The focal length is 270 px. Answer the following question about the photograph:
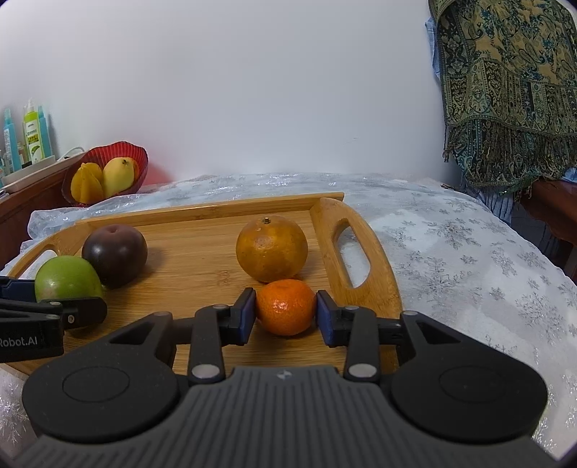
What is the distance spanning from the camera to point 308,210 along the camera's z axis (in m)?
0.312

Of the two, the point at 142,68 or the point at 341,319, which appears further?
the point at 142,68

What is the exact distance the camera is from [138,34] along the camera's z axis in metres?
0.462

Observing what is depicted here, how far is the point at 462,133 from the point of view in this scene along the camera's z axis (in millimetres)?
438

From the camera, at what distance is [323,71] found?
513 millimetres

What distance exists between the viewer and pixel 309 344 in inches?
5.77

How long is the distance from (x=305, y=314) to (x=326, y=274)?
8.2cm

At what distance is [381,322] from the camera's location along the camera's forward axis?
91mm

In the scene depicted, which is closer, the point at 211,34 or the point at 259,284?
the point at 259,284

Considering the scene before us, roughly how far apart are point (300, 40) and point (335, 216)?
1.525 ft

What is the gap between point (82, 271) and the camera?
147 mm

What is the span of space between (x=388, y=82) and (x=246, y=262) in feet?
1.804

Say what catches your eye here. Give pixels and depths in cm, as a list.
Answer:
- mandarin [286,306]: 12.6 cm

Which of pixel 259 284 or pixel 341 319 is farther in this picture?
pixel 259 284

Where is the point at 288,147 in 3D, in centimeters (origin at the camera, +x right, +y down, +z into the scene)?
(0.6, -18.8, 59.7)

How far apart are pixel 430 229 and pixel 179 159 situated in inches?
22.70

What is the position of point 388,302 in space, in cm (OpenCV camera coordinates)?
(5.6, 4.0, 13.6)

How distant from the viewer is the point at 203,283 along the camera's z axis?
0.677 feet
